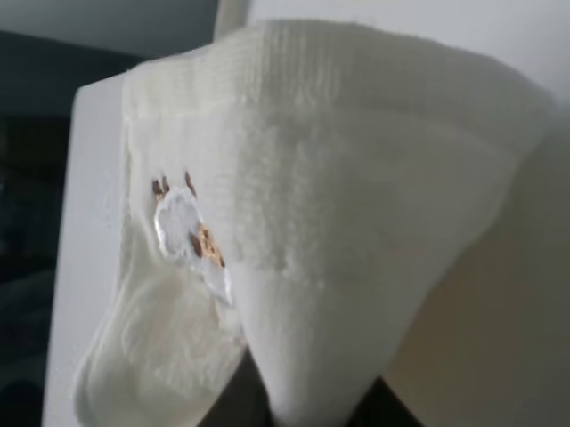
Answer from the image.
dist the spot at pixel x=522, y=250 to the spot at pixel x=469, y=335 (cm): 3.2
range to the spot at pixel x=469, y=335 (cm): 16.3
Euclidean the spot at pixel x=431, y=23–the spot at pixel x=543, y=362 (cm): 10.7
